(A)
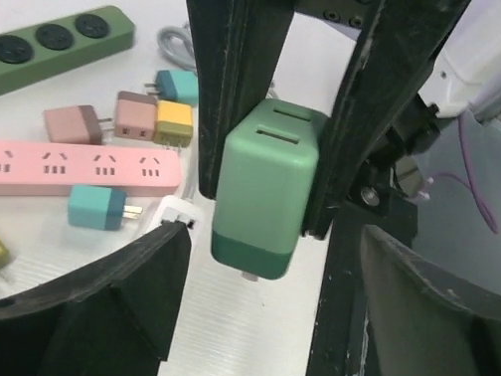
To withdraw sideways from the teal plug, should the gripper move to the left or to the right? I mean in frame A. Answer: Right
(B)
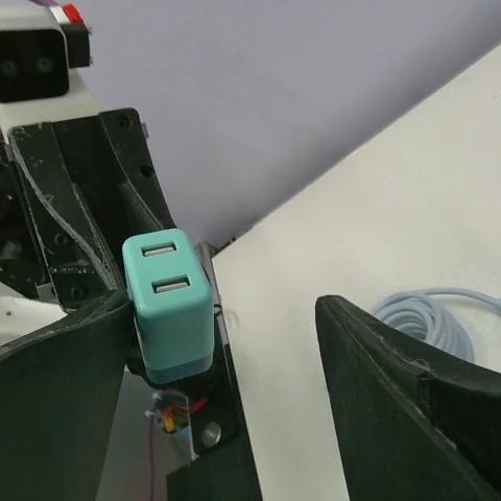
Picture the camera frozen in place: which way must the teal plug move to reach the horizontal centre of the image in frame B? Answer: Right
